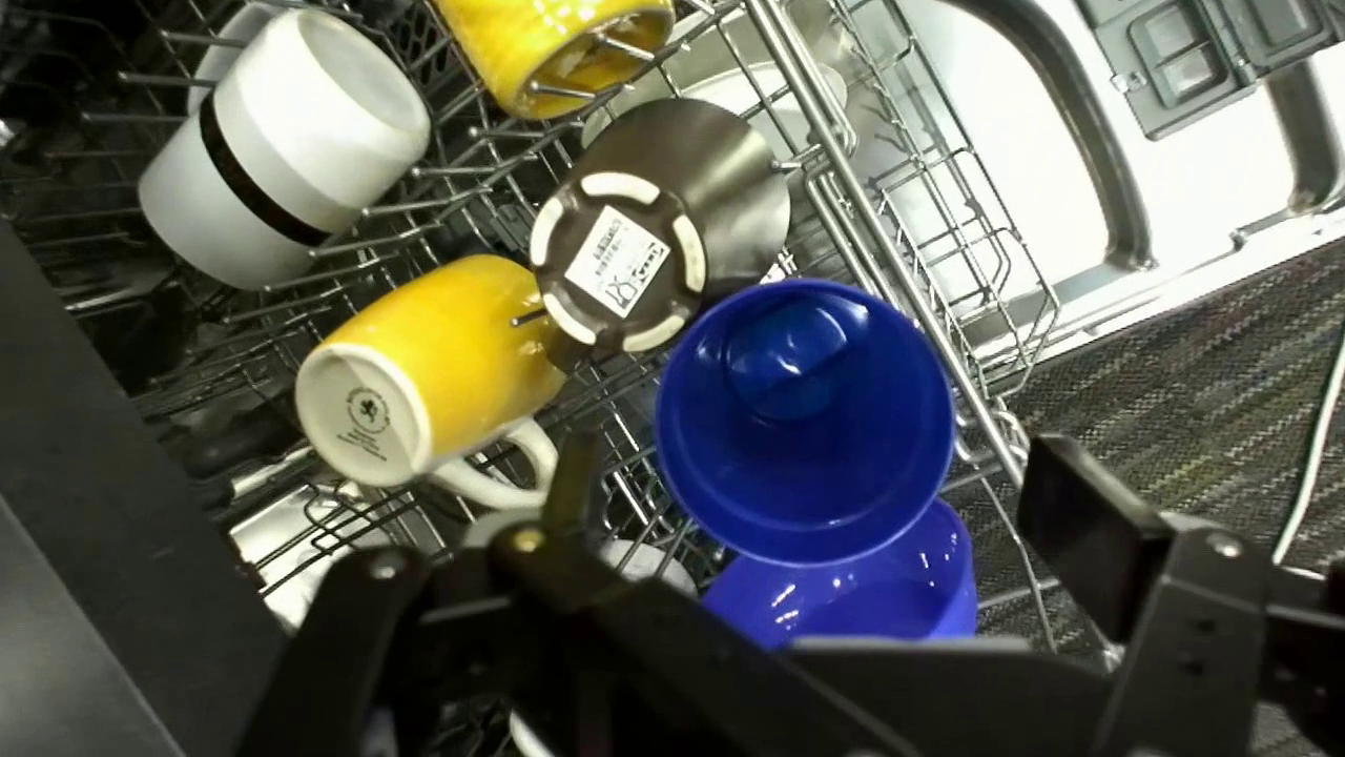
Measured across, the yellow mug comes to 10.3 cm.
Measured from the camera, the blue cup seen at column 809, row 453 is 33.3 cm away.
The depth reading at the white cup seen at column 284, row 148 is 32.6 cm.
